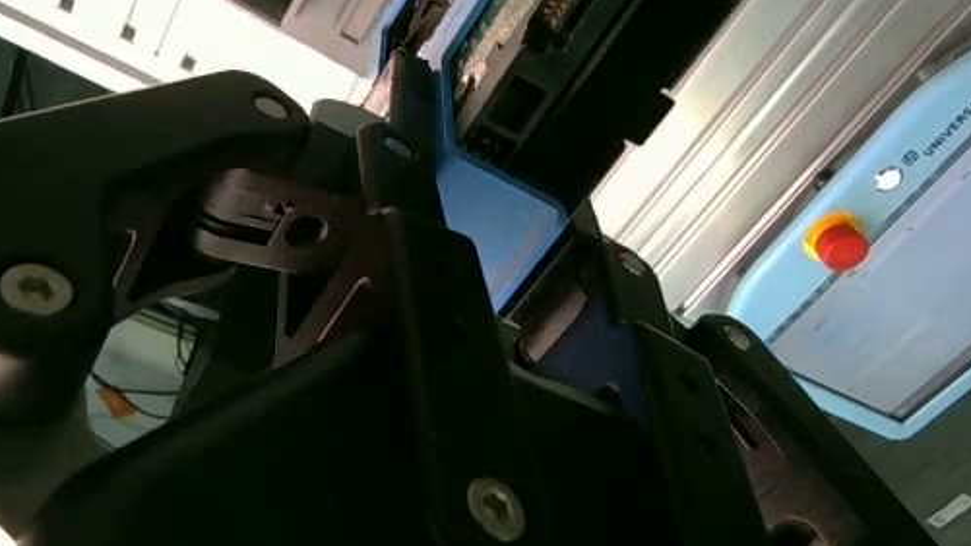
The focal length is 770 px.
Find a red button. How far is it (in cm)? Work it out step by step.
Position in the image: (840, 246)
Opposite edges: (824, 229), (858, 264)
Span in the image = sqrt((858 - 824)^2 + (264 - 229)^2) = 49 px
Physical span ≈ 3.0 cm
Distance from the camera = focal length * physical span / span in the image = 770 * 3.0 / 49 = 47.1 cm
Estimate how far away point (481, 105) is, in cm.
13.6
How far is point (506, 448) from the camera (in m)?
0.075
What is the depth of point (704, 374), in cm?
10.2
